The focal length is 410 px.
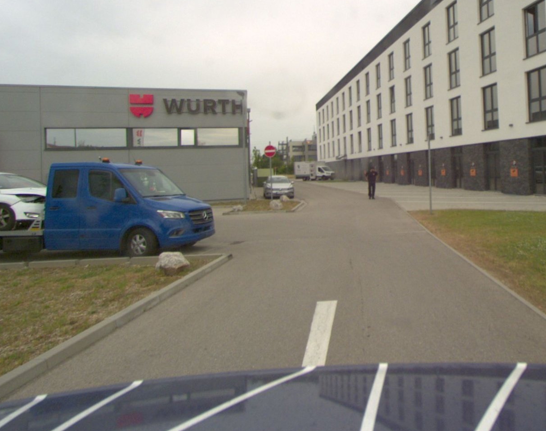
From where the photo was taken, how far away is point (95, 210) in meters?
10.5

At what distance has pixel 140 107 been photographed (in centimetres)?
2494

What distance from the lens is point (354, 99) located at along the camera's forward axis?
168ft

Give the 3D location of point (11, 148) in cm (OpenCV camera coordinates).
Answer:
(-1265, -364, 2499)

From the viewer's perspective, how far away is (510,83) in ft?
59.3

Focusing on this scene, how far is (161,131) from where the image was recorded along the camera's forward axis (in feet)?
82.8

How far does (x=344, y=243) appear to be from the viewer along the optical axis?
10545mm

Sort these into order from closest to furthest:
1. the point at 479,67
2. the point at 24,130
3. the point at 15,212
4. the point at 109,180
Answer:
the point at 109,180 → the point at 15,212 → the point at 479,67 → the point at 24,130

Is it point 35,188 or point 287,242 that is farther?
point 35,188

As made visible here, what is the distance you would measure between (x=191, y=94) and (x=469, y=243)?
20038mm

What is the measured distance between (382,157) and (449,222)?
3055 cm

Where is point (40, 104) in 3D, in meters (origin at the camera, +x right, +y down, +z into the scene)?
(-11.45, -5.98, 24.76)

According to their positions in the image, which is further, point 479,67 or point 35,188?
point 479,67

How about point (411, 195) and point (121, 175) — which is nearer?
point (121, 175)

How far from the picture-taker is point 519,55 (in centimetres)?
1715

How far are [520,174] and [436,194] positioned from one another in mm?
5423

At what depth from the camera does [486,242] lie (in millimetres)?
8430

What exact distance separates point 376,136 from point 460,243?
3514cm

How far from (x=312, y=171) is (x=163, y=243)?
173 ft

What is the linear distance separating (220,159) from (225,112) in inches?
111

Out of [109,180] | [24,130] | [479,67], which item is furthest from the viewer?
[24,130]

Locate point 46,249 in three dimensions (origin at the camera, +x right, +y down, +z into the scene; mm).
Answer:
(-4725, 637, 10990)

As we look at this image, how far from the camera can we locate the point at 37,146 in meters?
25.0
